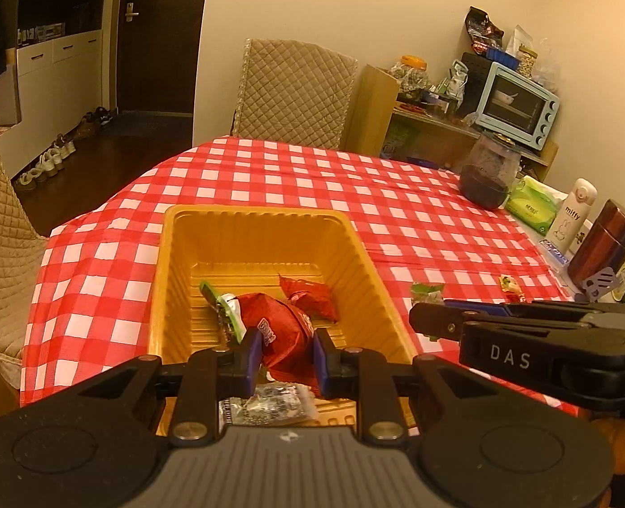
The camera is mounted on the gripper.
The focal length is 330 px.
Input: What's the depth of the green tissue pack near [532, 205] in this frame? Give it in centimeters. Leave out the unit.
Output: 71.7
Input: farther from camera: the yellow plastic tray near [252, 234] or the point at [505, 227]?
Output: point at [505, 227]
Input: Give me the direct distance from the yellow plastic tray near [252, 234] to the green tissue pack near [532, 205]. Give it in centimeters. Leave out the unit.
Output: 72.2
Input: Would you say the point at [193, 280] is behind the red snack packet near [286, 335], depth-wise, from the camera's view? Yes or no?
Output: yes
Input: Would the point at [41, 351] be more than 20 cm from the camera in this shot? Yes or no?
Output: yes
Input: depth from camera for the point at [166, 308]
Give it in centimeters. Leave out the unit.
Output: 25.5
